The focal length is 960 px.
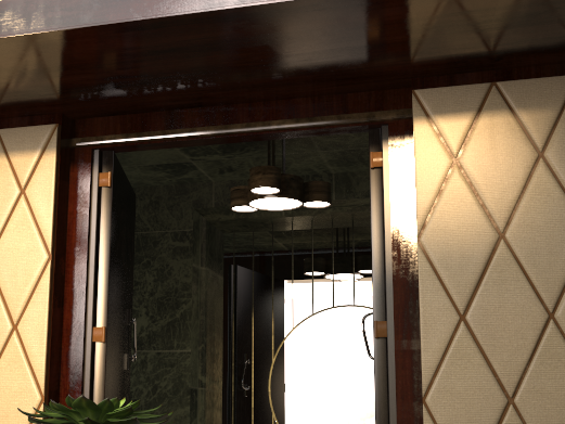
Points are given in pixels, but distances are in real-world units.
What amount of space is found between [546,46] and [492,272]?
2.71ft

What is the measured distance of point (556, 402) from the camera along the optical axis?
339 cm

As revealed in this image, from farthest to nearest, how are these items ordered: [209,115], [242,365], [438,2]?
[242,365]
[209,115]
[438,2]

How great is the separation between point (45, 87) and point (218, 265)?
221cm

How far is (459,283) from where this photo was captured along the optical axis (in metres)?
3.56

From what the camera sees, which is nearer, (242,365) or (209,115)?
(209,115)

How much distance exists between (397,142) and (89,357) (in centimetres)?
154

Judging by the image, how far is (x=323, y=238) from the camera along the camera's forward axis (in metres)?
5.70

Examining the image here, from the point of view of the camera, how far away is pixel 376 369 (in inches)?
147

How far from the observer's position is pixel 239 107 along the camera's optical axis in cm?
406

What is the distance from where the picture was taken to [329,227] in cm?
571

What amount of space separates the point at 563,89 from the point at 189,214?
2.53 meters

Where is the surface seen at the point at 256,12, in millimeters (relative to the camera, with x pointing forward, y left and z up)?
(3222, 89, 663)

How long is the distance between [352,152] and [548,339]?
6.14 ft

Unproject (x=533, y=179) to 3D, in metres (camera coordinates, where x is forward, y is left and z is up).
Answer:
(3.59, -0.90, 0.12)

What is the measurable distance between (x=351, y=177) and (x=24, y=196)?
6.65 ft

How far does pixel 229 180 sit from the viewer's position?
557cm

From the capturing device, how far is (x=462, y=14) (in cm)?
328

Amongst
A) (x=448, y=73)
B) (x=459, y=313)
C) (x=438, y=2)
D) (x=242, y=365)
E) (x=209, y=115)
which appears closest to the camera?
(x=438, y=2)

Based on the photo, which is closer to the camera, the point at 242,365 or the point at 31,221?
the point at 31,221

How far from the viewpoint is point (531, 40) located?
3.50 metres

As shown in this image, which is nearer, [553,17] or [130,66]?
[553,17]

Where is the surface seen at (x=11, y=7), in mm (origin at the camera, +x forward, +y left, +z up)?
(3394, 973, 739)
